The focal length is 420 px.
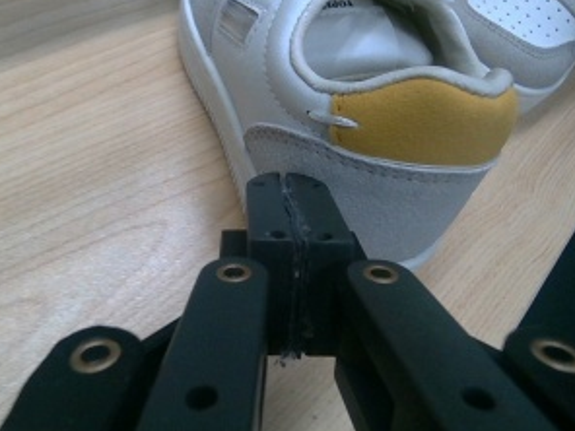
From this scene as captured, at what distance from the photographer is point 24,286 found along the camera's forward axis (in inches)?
4.19

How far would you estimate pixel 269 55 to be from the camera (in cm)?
11.4

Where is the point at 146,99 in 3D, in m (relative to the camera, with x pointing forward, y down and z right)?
(0.153, -0.043, -0.052)

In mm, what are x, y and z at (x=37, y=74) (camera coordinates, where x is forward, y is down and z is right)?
(144, -50, -89)

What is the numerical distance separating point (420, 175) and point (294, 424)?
0.07 m

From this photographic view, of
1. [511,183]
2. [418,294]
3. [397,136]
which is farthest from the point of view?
[511,183]

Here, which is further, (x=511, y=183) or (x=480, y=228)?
(x=511, y=183)

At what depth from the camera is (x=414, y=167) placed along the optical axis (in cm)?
10.7

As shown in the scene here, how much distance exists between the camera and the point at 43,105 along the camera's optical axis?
0.14 metres

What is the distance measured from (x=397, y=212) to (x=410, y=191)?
0.039 ft

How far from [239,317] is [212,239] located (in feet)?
0.23

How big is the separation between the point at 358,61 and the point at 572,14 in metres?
0.14

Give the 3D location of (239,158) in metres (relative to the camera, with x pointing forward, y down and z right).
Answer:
(0.128, -0.017, -0.015)

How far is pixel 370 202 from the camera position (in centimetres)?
10.2

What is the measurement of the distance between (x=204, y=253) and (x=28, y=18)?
12.0cm

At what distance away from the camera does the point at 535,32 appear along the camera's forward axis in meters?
0.19

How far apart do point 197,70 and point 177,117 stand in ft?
0.06

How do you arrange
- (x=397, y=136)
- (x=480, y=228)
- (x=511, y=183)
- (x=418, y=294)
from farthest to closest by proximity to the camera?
1. (x=511, y=183)
2. (x=480, y=228)
3. (x=397, y=136)
4. (x=418, y=294)

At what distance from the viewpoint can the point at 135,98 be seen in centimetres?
15.2

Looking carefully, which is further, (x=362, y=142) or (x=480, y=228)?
(x=480, y=228)

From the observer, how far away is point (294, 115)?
4.30 inches

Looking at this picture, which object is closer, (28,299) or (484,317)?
(28,299)

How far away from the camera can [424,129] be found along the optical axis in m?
0.10
